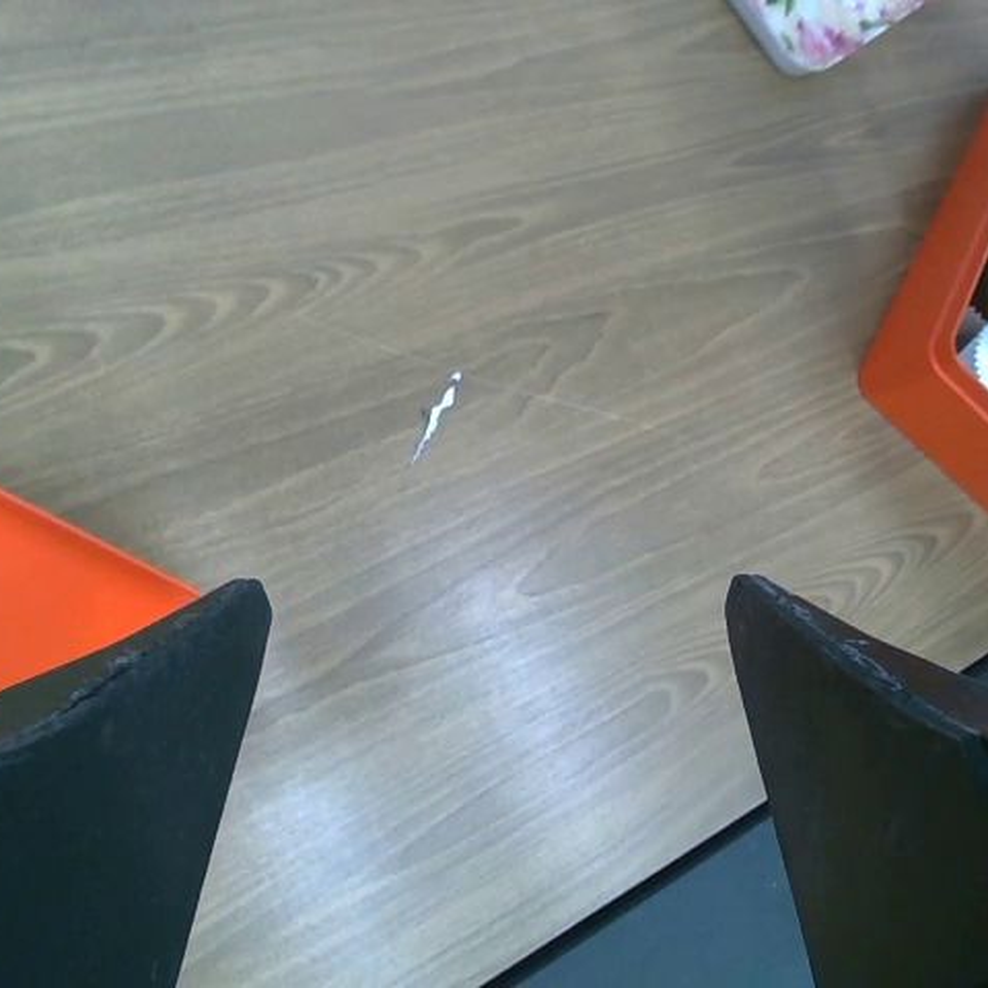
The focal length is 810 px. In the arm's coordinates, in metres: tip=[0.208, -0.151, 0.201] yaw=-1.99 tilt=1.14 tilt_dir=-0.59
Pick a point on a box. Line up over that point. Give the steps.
Box: at (949, 392)
Going straight down, the gripper lands at: (330, 645)
Error right in the image ≈ 0.307 m
Error up in the image ≈ 0.134 m
Image right, in the arm's axes = (cos(yaw), sin(yaw)) = (cos(-1.99), sin(-1.99)) = (-0.407, -0.913)
Image up, in the arm's axes = (-sin(yaw), cos(yaw)) = (0.913, -0.407)
Move = error right · image right + error up · image up = 0.307 · (-0.407, -0.913) + 0.134 · (0.913, -0.407) = (-0.003, -0.335) m
Target = tip + move = (0.208, -0.151) + (-0.003, -0.335) = (0.205, -0.486) m
Length of the move = √((-0.003)² + (-0.335)²) = 0.335 m
Lined up before moving (within 0.02 m)? 0.335 ≥ 0.02, so no
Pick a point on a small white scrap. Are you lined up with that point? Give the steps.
Small white scrap: at (435, 418)
Going straight down, the gripper lands at: (330, 645)
Error right in the image ≈ 0.042 m
Error up in the image ≈ 0.101 m
Image right, in the arm's axes = (cos(yaw), sin(yaw)) = (cos(-1.99), sin(-1.99)) = (-0.407, -0.913)
Image up, in the arm's axes = (-sin(yaw), cos(yaw)) = (0.913, -0.407)
Move = error right · image right + error up · image up = 0.042 · (-0.407, -0.913) + 0.101 · (0.913, -0.407) = (0.075, -0.079) m
Target = tip + move = (0.208, -0.151) + (0.075, -0.079) = (0.283, -0.230) m
Length of the move = √(0.075² + (-0.079)²) = 0.109 m
Lined up (within 0.02 m)? 0.109 ≥ 0.02, so no
